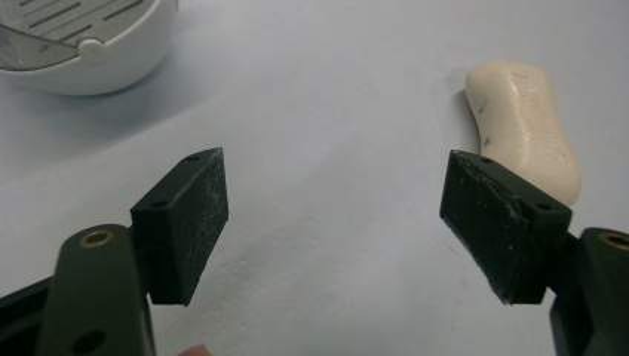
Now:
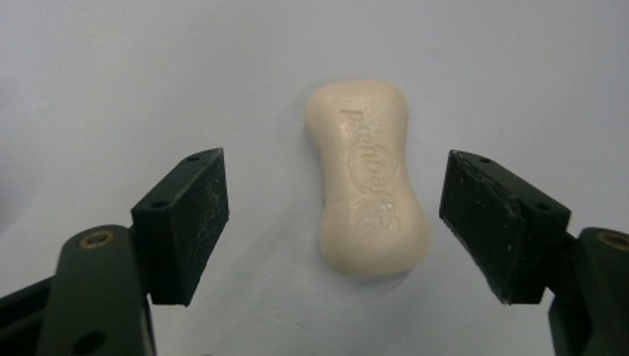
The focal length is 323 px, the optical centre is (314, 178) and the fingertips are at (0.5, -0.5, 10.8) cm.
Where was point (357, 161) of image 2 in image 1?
[527, 108]
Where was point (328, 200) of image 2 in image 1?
[495, 137]
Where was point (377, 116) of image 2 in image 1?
[539, 83]
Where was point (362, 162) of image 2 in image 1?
[531, 110]
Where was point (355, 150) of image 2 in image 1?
[525, 100]
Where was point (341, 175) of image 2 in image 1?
[514, 115]
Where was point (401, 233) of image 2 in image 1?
[567, 167]
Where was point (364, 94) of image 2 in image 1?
[527, 67]
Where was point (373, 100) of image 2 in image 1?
[533, 73]
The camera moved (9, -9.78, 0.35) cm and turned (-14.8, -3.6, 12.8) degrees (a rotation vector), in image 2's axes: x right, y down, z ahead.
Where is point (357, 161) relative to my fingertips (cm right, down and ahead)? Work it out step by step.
In image 1: (527, 108)
Lens distortion: small
With the camera's turn undone = (527, 108) rotated by (14.8, 3.6, -12.8) degrees = (551, -51)
Shift in y = -51 − 161 = -212 px
Pixels from centre = -51 − 178 = -229 px
Depth = (focal length × move down − pixels from centre × move ahead) / shift = (323 × (-9.78) − (-229) × 0.35) / (-212) = (-3158.94 − (-80.15)) / (-212) = -3078.79 / (-212) = 14.5 cm
Right of the camera = (x − centre x) × depth / focal length = (357 − 314) × 14.5 / 323 = 1.9 cm
Down from the camera = (y − centre y) × depth / focal length = (161 − 178) × 14.5 / 323 = -0.8 cm
Offset = (right, down, depth) − fingertips = (1.9, -0.8, 14.5) − (0.5, -0.5, 10.8) = (1.4, -0.3, 3.7) cm
Would the fingertips close on that exact spot? no
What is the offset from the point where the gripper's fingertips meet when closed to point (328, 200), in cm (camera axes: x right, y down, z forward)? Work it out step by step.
In image 1: (495, 137)
Lens distortion: small
With the camera's turn undone = (495, 137) rotated by (14.8, 3.6, -12.8) degrees = (515, -4)
Shift in y = -4 − 200 = -204 px
Pixels from centre = -4 − 178 = -182 px
Depth = (focal length × move down − pixels from centre × move ahead) / shift = (323 × (-9.78) − (-182) × 0.35) / (-204) = (-3158.94 − (-63.7)) / (-204) = -3095.24 / (-204) = 15.2 cm
Right of the camera = (x − centre x) × depth / focal length = (328 − 314) × 15.2 / 323 = 0.7 cm
Down from the camera = (y − centre y) × depth / focal length = (200 − 178) × 15.2 / 323 = 1.0 cm
Offset = (right, down, depth) − fingertips = (0.7, 1.0, 15.2) − (0.5, -0.5, 10.8) = (0.2, 1.5, 4.4) cm
Would the fingertips close on that exact spot? no
